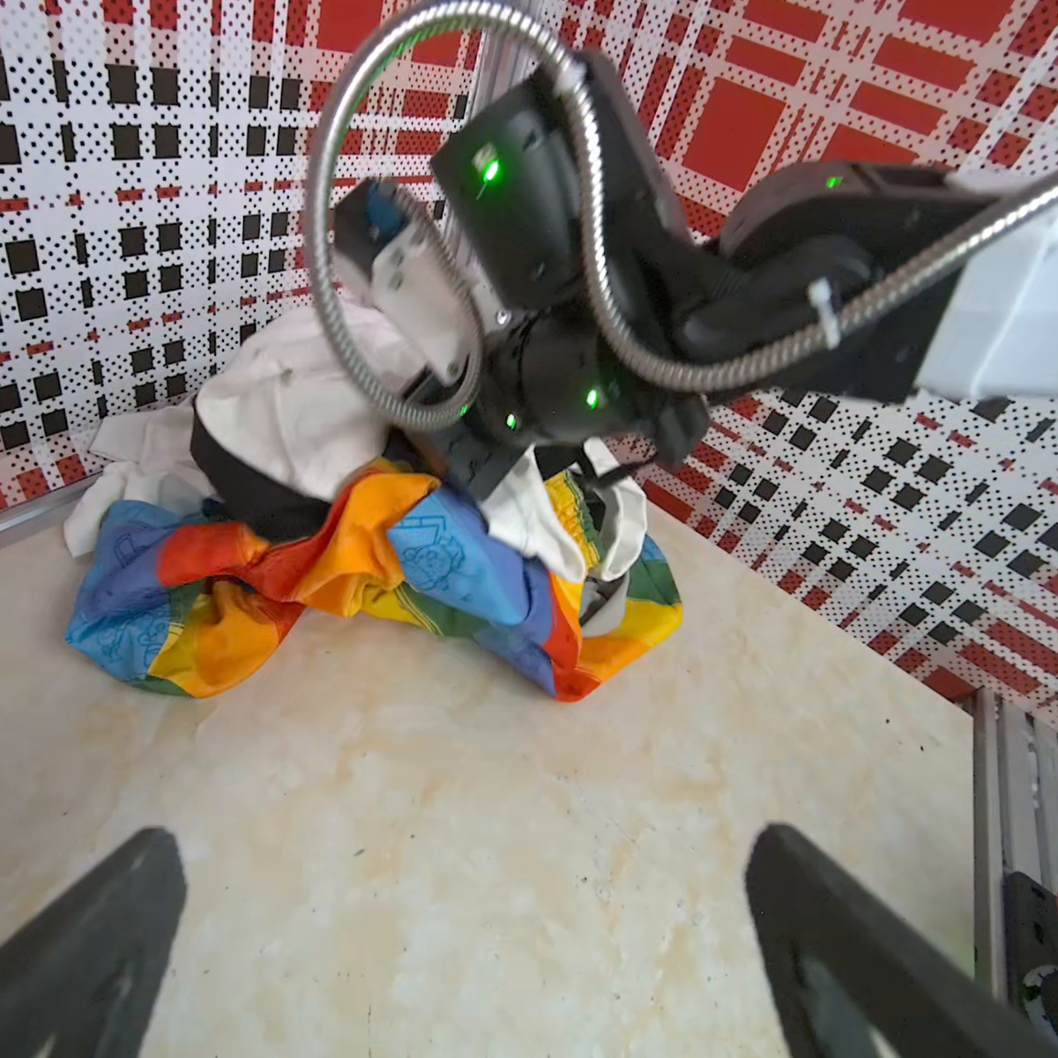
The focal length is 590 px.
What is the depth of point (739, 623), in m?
0.592
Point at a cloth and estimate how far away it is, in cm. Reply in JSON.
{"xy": [189, 600], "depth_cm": 38.9}
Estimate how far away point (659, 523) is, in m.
0.673
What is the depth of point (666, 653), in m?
0.539
